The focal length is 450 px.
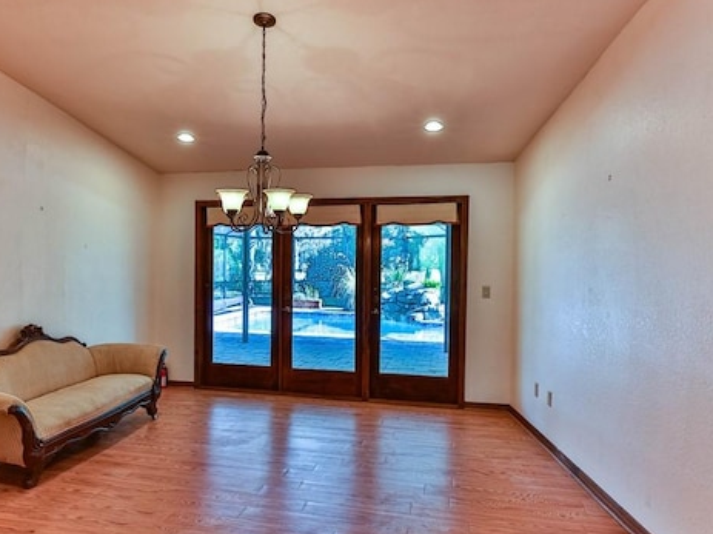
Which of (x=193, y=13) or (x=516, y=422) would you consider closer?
(x=193, y=13)

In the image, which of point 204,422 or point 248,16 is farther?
point 204,422

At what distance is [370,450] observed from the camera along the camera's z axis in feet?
11.5

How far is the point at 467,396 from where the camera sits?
196 inches

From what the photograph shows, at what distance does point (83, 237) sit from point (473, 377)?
4.19 m

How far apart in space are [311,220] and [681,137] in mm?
3550

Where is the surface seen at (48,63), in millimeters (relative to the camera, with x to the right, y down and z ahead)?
(-2068, -1359, 2925)

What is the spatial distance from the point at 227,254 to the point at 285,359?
1428 mm

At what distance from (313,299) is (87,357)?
2.38 m

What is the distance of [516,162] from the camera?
4969 millimetres

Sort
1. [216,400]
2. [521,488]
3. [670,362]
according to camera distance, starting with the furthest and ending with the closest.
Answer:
[216,400]
[521,488]
[670,362]

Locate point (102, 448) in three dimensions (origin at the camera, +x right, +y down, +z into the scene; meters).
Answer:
(-1.96, 1.40, 3.26)

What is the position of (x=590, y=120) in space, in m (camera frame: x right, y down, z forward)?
(1.47, -0.92, 3.11)

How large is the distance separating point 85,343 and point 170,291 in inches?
56.6

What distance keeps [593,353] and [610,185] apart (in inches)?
40.1

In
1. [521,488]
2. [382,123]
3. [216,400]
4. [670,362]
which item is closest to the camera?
[670,362]

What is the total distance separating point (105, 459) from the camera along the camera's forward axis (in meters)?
3.06

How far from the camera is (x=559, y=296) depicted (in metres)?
3.59

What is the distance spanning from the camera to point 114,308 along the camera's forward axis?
457cm

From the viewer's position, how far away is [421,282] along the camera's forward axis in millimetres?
5064

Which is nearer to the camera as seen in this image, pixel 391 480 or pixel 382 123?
pixel 391 480

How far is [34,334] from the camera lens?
333 centimetres

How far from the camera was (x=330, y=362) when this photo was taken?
518 cm
